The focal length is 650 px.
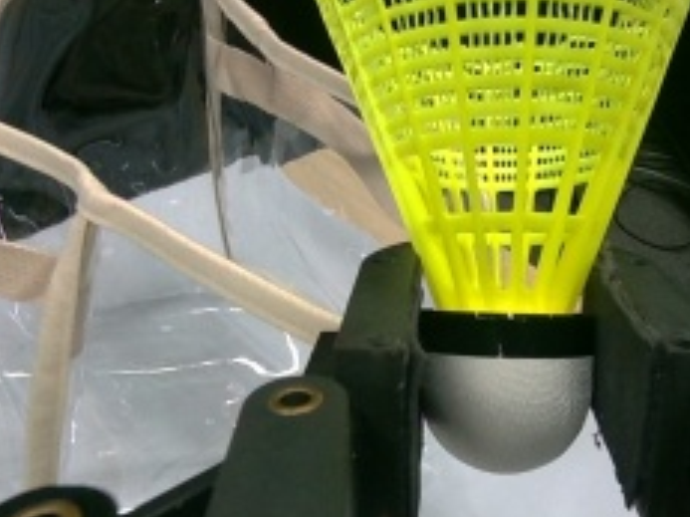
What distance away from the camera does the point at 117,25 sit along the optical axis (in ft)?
1.204

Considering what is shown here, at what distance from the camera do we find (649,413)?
70mm

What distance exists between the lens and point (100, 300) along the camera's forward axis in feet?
1.487

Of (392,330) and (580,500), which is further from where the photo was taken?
(580,500)

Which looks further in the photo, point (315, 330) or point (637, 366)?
point (315, 330)

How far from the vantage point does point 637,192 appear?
167.4 cm

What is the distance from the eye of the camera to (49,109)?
383 mm

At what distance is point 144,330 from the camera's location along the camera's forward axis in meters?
0.434

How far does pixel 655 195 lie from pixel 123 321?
5.175 feet

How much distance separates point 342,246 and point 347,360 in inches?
16.94

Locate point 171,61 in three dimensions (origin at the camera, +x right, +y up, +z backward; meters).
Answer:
(-0.095, 0.111, -0.384)

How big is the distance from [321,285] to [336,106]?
17.2cm

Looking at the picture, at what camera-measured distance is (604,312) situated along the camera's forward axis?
3.29 inches

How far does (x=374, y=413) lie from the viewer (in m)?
0.075

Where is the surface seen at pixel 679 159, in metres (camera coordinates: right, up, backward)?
(0.948, 0.281, -1.719)

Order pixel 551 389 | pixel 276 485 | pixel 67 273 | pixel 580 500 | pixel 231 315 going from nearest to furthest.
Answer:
pixel 276 485 → pixel 551 389 → pixel 67 273 → pixel 580 500 → pixel 231 315

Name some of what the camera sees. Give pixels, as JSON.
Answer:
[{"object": "yellow shuttlecock", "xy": [506, 112]}]

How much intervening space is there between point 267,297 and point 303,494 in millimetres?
115
